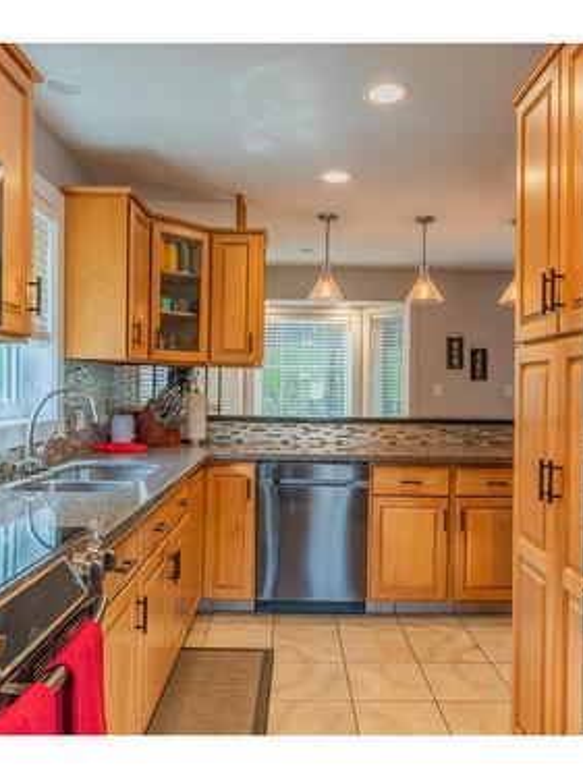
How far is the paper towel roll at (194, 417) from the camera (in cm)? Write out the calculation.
Edges: (197, 391), (195, 444)
Physical span ≈ 34.1 cm
Apparent span = √((197 - 195)² + (444 - 391)²) = 53 px
Focal length ≈ 640 px
Distance from the camera = focal length × physical span / apparent span = 640 × 34.1 / 53 = 411.8 cm
